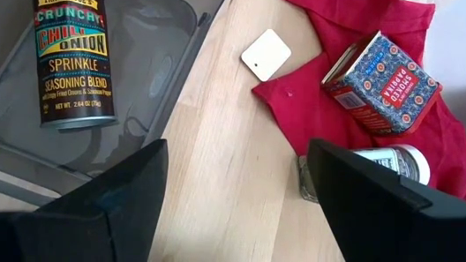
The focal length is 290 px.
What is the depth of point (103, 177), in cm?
7.2
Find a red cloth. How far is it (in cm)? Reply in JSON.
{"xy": [343, 5], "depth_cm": 30.3}
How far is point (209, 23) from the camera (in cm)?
27.7
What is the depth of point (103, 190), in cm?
6.6
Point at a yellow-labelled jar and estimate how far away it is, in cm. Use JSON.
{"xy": [72, 45], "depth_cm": 18.6}
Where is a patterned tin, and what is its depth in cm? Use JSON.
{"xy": [380, 81], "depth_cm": 25.6}
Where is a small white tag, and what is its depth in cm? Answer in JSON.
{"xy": [265, 54], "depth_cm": 28.4}
